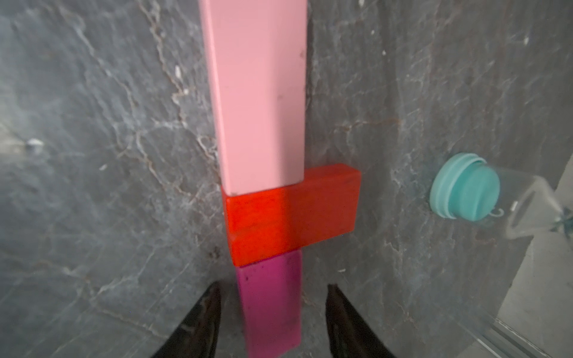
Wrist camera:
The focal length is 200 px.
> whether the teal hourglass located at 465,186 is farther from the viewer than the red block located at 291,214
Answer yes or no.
yes
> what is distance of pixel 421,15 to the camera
around 94 mm
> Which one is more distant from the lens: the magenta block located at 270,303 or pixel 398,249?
pixel 398,249
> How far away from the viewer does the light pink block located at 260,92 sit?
around 62 mm
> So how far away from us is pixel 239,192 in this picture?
around 68 mm
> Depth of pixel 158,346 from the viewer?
around 93 mm
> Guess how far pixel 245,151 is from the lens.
around 65 mm
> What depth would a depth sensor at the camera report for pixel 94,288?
around 74 mm
